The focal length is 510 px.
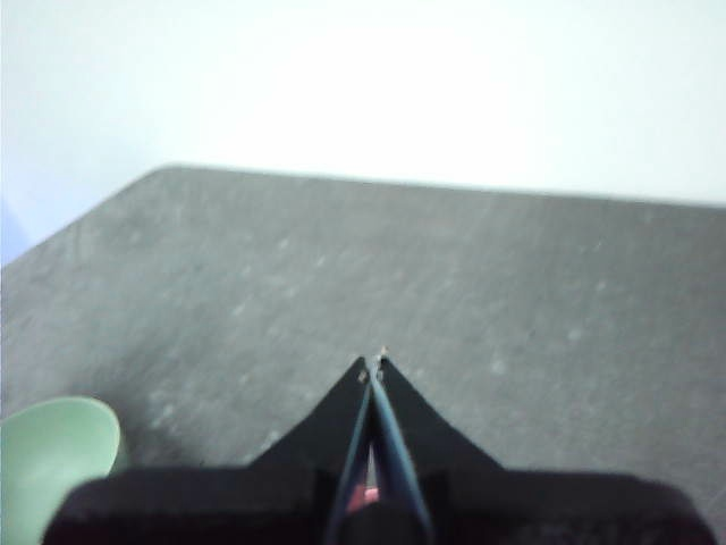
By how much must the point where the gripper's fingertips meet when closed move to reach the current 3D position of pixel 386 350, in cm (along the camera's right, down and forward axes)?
(1.5, 5.9, 40.9)

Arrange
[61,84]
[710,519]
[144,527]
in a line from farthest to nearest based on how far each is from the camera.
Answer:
[61,84], [710,519], [144,527]

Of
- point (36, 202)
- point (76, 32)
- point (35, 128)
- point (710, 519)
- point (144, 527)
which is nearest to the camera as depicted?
point (144, 527)

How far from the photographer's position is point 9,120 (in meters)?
1.173

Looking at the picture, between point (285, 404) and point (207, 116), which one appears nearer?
point (285, 404)

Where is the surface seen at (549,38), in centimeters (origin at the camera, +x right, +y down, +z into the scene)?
(21.9, -28.7, 63.3)

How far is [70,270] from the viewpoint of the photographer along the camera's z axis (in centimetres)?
77.1

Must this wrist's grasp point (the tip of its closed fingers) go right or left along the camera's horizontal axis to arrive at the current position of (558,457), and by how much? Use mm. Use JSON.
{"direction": "right", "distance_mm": 152}

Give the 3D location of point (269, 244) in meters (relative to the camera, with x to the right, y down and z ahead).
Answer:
(-0.150, -0.038, 0.747)

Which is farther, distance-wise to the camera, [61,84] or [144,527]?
[61,84]

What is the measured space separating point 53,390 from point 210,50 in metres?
0.572

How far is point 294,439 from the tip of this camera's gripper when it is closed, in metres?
0.048

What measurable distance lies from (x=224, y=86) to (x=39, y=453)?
637 mm

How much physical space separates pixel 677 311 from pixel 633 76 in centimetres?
29.2

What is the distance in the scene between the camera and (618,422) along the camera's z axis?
1.426 feet

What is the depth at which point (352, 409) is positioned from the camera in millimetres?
99

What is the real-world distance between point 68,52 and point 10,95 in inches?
10.34

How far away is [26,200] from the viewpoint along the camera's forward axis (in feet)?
4.431

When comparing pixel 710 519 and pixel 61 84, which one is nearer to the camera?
pixel 710 519

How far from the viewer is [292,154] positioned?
90.7 centimetres

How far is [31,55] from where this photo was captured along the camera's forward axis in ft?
3.319

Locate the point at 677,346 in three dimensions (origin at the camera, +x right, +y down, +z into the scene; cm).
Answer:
(29.1, 7.2, 48.9)

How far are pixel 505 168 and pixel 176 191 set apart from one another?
1.929 feet

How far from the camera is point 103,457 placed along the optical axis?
45.6 centimetres

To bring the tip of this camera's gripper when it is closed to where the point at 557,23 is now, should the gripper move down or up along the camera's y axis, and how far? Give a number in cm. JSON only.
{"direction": "up", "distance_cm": 32.5}

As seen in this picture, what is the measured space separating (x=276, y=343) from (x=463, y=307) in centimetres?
21.6

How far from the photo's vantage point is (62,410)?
457mm
